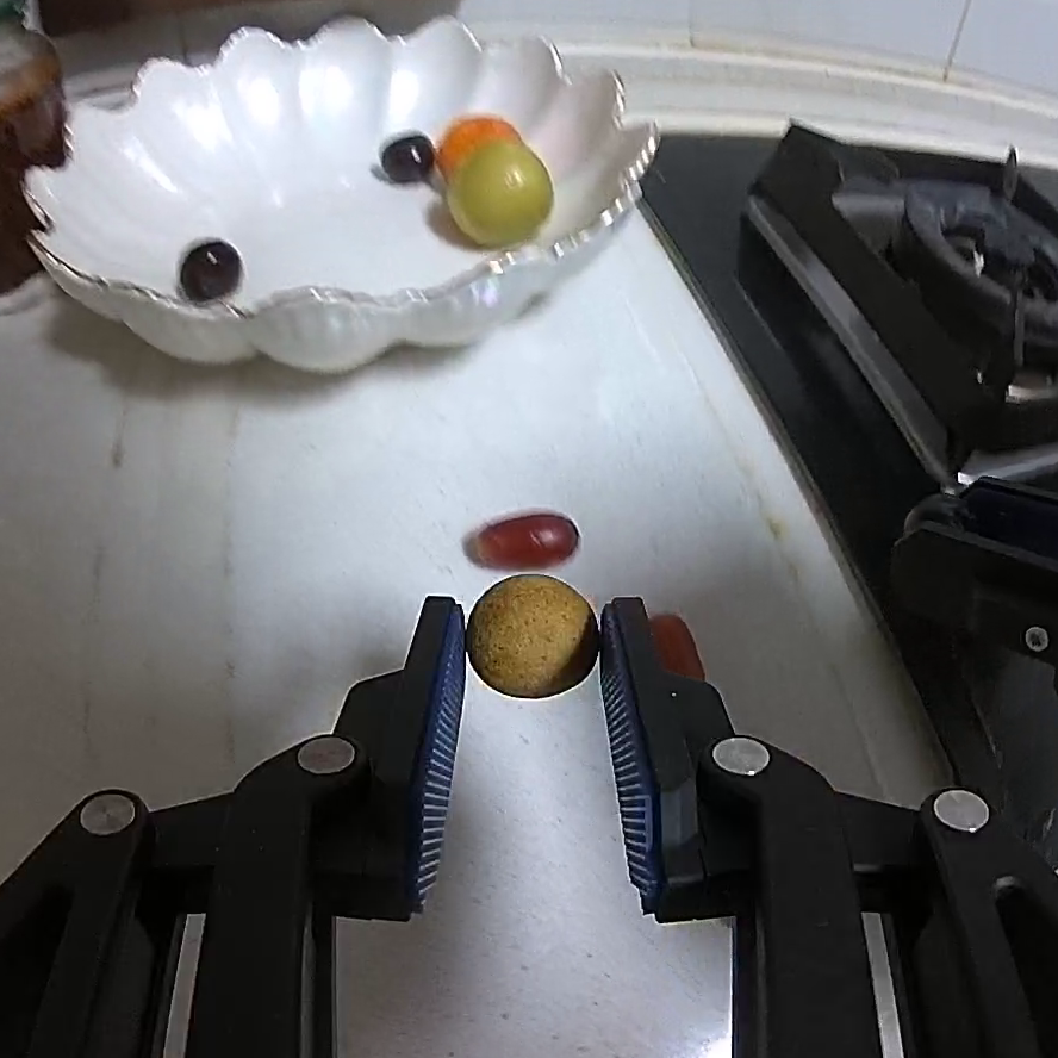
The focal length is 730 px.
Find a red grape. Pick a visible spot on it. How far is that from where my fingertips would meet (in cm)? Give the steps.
Where the fingertips would meet: pixel (529, 623), depth ~ 13.1 cm
Red grape: pixel (526, 537), depth ~ 22.6 cm
Ahead = object depth - fingertip depth = 22.6 - 13.1 = 9.5 cm
Right of the fingertips ~ -0.1 cm
Down from the fingertips ~ -0.2 cm
Distance = sqrt(ahead**2 + right**2 + down**2) = sqrt(9.5**2 + (-0.1)**2 + (-0.2)**2) = 9.5 cm
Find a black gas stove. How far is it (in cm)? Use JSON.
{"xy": [982, 291], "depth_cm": 27.6}
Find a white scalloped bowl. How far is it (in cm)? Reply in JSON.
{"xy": [303, 327], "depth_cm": 21.8}
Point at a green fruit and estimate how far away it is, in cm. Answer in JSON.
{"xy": [499, 192], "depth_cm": 30.5}
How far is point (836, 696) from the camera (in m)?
0.209
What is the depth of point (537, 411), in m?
0.280
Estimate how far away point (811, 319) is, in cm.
32.6
